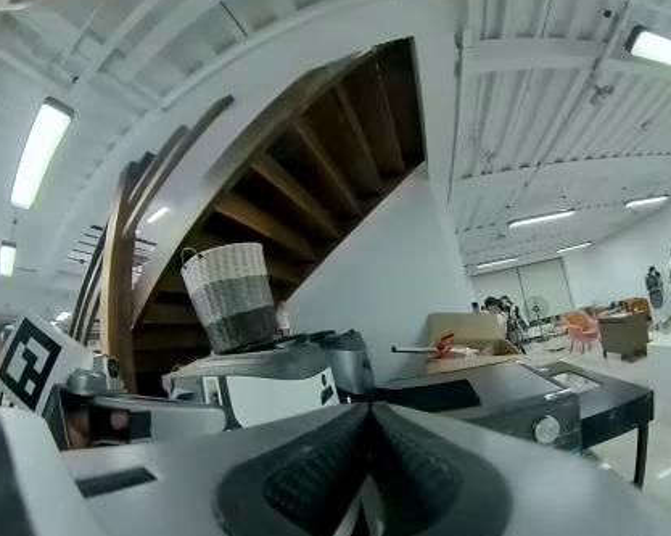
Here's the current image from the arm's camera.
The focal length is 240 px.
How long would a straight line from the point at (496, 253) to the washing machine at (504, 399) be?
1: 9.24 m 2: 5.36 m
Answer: 2
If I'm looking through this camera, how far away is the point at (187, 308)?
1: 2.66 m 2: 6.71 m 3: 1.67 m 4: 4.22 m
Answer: 3
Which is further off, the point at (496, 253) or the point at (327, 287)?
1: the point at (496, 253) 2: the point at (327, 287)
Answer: 1
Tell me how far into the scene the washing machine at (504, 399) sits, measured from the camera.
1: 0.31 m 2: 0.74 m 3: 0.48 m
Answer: 3
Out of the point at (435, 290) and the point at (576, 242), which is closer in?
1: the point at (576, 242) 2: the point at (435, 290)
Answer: 2
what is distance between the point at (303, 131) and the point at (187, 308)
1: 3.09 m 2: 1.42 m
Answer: 2
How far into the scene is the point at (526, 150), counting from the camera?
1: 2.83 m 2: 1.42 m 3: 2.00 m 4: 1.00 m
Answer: 3
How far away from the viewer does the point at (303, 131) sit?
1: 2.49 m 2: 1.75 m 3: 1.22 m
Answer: 3
